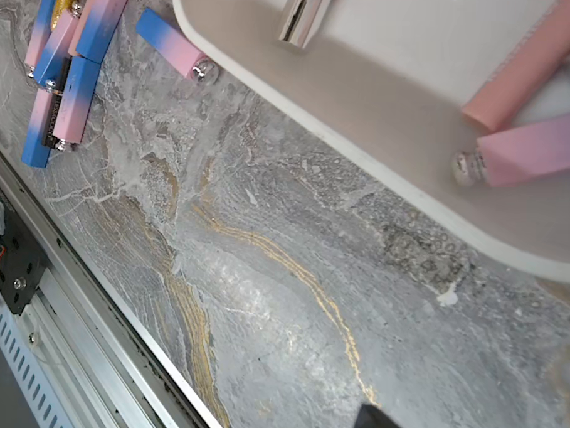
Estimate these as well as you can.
Operator: Distance of the surface at (473, 145) from the lens?
Robot: Around 22.9 centimetres.
Operator: If I'm looking through this camera, how far away is the surface at (303, 182)?
Robot: 26.4 centimetres or so.
Operator: What distance separates the surface at (473, 145) from the surface at (8, 63)?
Robot: Approximately 44.8 centimetres.
Operator: For the surface at (8, 63) and the surface at (488, 267), which is farther from the camera?
Robot: That would be the surface at (8, 63).
Operator: How do the surface at (276, 143) and the surface at (532, 336) compare, which is closer to the camera?
Robot: The surface at (532, 336) is the nearer one.
Operator: Where along the depth axis is the surface at (265, 88), counting from the camera?
Robot: Roughly 20.0 centimetres from the viewpoint.
